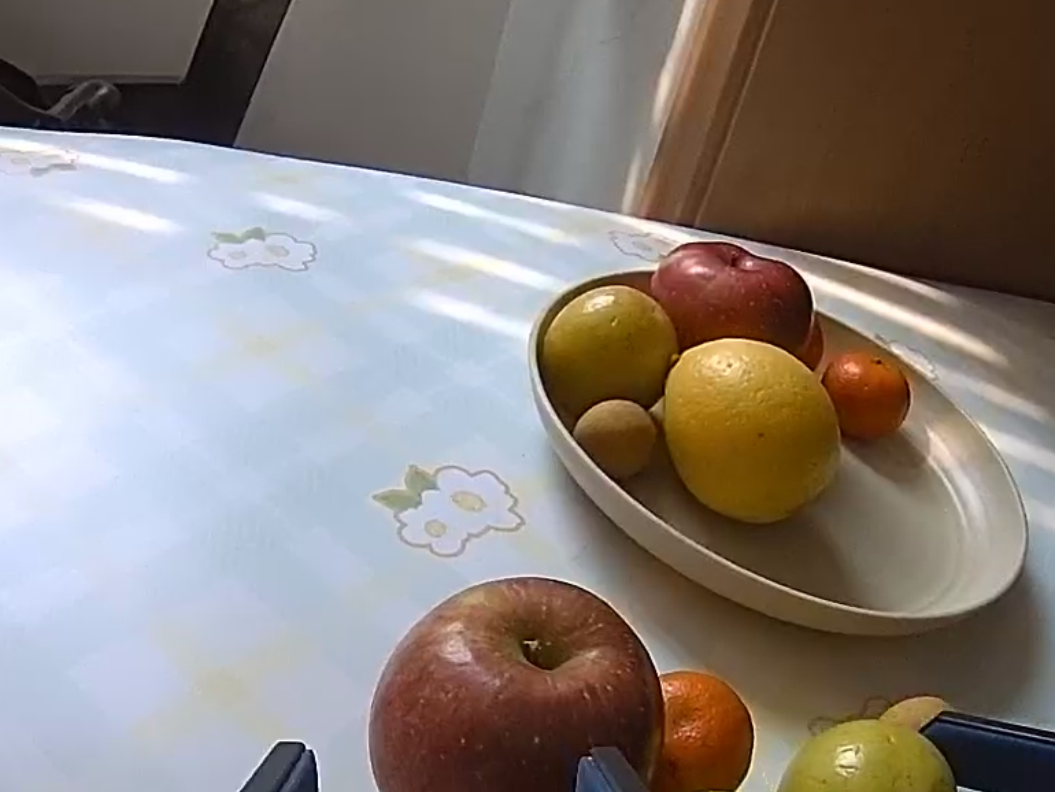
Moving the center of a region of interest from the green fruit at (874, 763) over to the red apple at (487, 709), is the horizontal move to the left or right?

left

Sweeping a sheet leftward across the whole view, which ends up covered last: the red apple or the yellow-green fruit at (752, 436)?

the red apple

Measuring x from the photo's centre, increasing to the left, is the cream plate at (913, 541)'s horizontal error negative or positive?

negative

